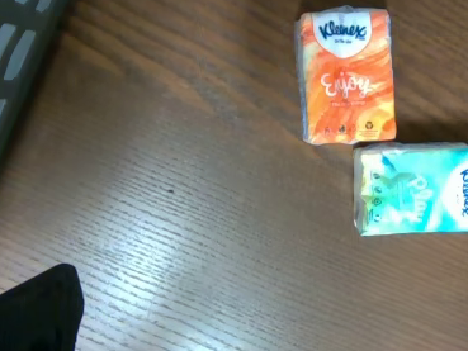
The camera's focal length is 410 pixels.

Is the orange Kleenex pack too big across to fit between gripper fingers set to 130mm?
no
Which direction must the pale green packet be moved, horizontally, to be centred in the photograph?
left
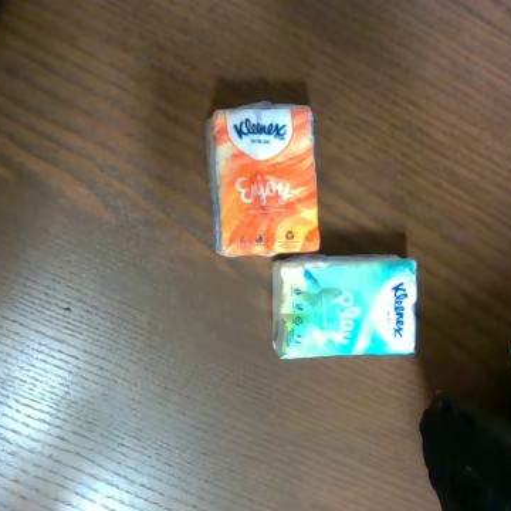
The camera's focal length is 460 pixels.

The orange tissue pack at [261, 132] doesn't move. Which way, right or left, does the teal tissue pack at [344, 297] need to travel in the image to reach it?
left
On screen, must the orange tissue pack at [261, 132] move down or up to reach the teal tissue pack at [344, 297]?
down
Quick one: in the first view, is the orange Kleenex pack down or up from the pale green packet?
up
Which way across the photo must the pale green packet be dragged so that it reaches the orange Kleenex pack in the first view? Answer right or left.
left
